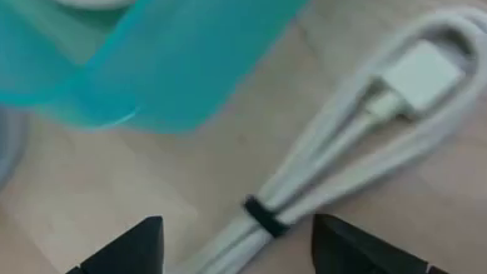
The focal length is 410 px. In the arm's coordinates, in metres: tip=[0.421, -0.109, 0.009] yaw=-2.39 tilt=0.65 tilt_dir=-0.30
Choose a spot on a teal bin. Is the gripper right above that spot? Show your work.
Teal bin: at (208, 21)
Going straight down, the gripper lands at: (246, 232)
Offset right in the image ≈ 0.001 m
Offset up in the image ≈ 0.047 m
Image right, in the arm's axes = (cos(yaw), sin(yaw)) = (cos(-2.39), sin(-2.39)) = (-0.731, -0.683)
Image up, in the arm's axes = (-sin(yaw), cos(yaw)) = (0.683, -0.731)
Move = offset right × image right + offset up × image up = 0.001 × (-0.731, -0.683) + 0.047 × (0.683, -0.731) = (0.031, -0.035) m
New position = tip + move = (0.421, -0.109) + (0.031, -0.035) = (0.452, -0.144) m
Distance to move = √(0.031² + (-0.035)²) = 0.047 m
Lined up (within 0.02 m)? 0.047 ≥ 0.02, so no
